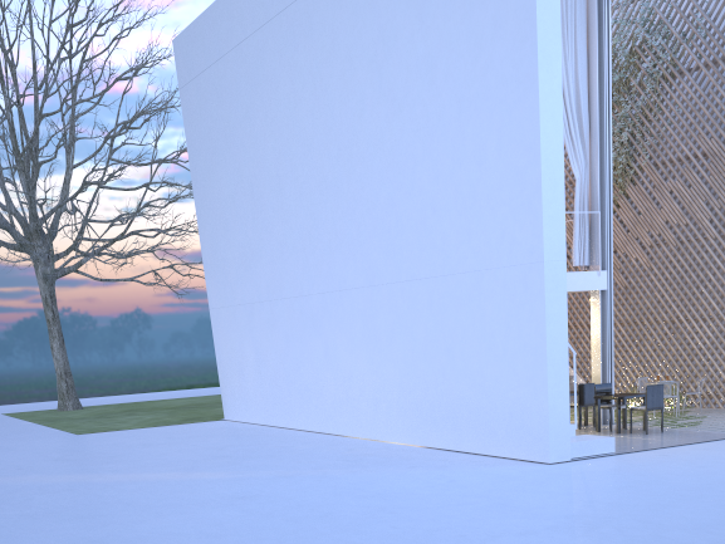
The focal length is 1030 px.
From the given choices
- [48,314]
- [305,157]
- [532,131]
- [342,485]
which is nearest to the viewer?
[342,485]

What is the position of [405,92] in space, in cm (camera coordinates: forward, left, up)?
(954, -37, 131)

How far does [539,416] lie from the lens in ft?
25.8

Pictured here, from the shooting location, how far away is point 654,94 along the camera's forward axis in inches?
481

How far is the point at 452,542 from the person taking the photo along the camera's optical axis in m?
5.10

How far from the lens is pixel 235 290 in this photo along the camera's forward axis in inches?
538

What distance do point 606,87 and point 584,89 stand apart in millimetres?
187

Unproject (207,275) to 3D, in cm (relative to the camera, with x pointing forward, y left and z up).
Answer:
(1456, 196, -10)

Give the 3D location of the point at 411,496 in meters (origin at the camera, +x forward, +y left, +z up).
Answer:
(6.68, -0.29, -1.33)

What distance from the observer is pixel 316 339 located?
1156 cm

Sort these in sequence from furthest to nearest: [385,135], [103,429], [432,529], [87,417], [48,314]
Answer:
1. [48,314]
2. [87,417]
3. [103,429]
4. [385,135]
5. [432,529]

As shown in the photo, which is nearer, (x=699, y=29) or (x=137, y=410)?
(x=699, y=29)

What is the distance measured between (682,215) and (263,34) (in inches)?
179

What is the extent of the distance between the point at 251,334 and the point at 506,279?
5.64 m

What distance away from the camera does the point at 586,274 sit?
10.3 metres

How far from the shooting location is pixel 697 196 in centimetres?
1165

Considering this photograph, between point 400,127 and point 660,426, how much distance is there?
3.38 metres

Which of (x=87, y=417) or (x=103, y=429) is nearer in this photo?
(x=103, y=429)

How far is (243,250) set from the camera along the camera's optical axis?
13288 millimetres

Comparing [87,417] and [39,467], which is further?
[87,417]

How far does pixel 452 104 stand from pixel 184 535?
429 cm

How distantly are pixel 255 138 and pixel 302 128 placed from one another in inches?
49.5

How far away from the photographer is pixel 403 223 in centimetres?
967
